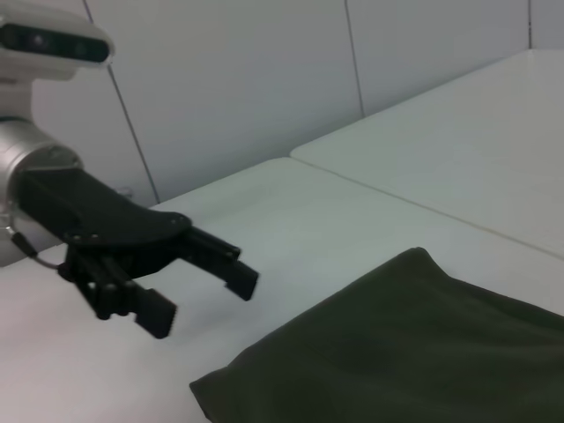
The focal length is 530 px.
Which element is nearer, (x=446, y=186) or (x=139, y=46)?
(x=446, y=186)

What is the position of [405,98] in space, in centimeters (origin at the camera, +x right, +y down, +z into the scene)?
(22.0, -21.4, 99.7)

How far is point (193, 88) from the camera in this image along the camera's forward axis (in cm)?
80.0

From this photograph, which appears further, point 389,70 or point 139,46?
point 389,70

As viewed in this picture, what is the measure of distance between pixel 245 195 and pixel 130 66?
0.24 m

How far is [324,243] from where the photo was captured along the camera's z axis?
57.4 centimetres

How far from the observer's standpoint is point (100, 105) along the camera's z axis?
74.2 cm

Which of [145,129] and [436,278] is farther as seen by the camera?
[145,129]

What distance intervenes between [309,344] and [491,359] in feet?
0.45

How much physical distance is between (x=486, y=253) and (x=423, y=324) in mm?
115

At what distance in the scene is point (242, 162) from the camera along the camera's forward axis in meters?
0.88

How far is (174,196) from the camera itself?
0.84 metres

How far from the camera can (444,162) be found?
69.5 cm

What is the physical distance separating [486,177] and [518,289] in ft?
0.73

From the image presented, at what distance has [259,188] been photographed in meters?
0.76

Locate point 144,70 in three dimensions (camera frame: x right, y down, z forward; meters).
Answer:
(-0.201, -0.202, 0.757)

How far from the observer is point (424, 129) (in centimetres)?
82.4
